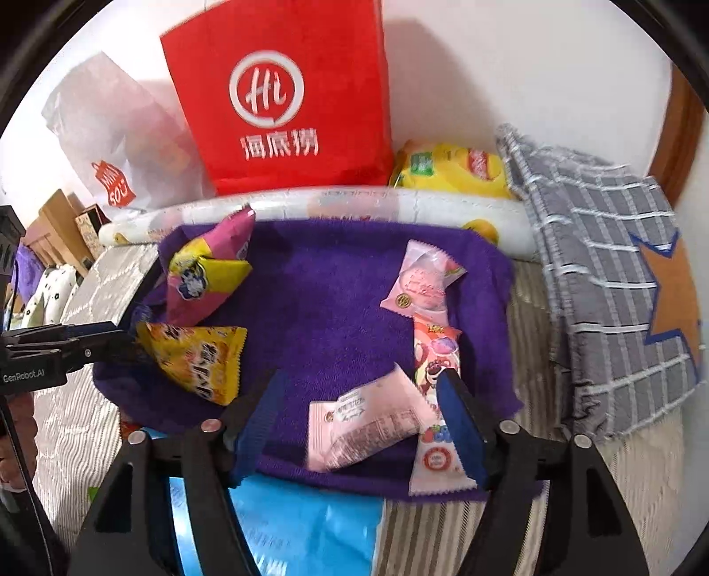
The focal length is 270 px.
- the surface at (485,316) z-depth: 17.6 cm
- the blue package seen at (301,527) z-depth: 8.8 cm
- the purple towel seen at (337,310) z-depth: 21.9 cm
- the yellow snack bag seen at (200,359) z-depth: 16.8 cm
- the red paper bag seen at (284,98) z-depth: 19.8 cm
- the surface at (575,341) z-depth: 13.9 cm
- closest between the rolled printed mat seen at (355,204) and the surface at (286,411): The surface at (286,411)
